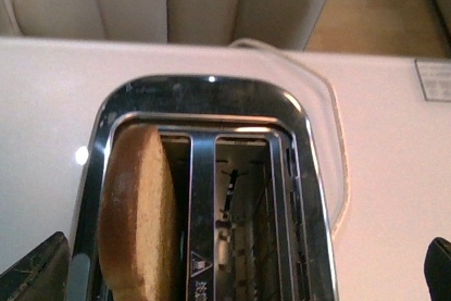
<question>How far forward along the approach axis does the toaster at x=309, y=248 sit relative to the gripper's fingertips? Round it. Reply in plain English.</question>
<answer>In the pointing direction, the distance still to close between the jaws and the toaster at x=309, y=248 is 12 cm.</answer>
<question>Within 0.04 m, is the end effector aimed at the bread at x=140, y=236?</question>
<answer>No</answer>
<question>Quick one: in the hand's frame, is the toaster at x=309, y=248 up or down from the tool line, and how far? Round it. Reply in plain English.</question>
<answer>For the arm to point straight at the toaster at x=309, y=248, its up/down shift in the tool frame is 11 cm down.</answer>
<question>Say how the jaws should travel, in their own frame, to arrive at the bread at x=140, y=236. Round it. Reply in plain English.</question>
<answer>The hand-frame displacement from the fingertips to the bread at x=140, y=236 is 4 cm left, 8 cm down and 9 cm forward.</answer>
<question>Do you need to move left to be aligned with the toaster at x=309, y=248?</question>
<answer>No</answer>
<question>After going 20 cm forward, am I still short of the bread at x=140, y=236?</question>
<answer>No</answer>
